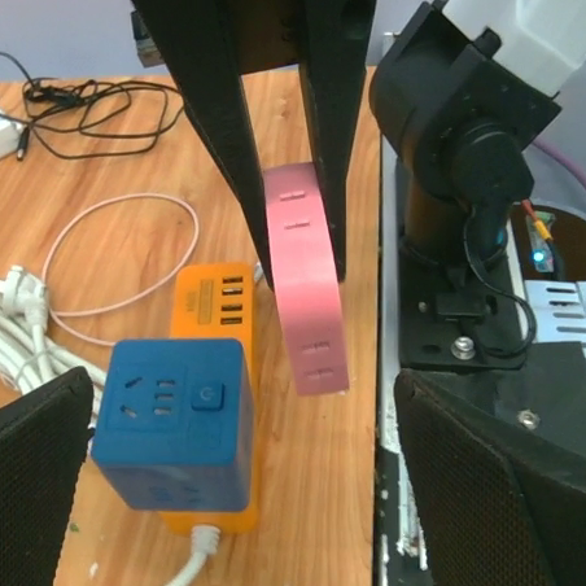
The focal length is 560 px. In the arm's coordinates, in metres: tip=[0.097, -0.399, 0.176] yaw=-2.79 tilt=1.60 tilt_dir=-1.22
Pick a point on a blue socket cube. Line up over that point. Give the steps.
Blue socket cube: pixel (174, 424)
Where the gripper would land: (293, 567)
Error right in the picture ≈ -0.039 m
Error up in the picture ≈ 0.027 m
Picture right, in the arm's axes = (cos(yaw), sin(yaw)) = (cos(-2.79), sin(-2.79)) = (-0.939, -0.344)
Picture up, in the arm's axes = (-sin(yaw), cos(yaw)) = (0.344, -0.939)
Move = error right · picture right + error up · picture up = -0.039 · (-0.939, -0.344) + 0.027 · (0.344, -0.939) = (0.046, -0.012) m
New position = tip + move = (0.097, -0.399) + (0.046, -0.012) = (0.143, -0.411) m
Distance to move = √(0.046² + (-0.012)²) = 0.048 m
Lined up before moving (within 0.02 m)? 0.048 ≥ 0.02, so no
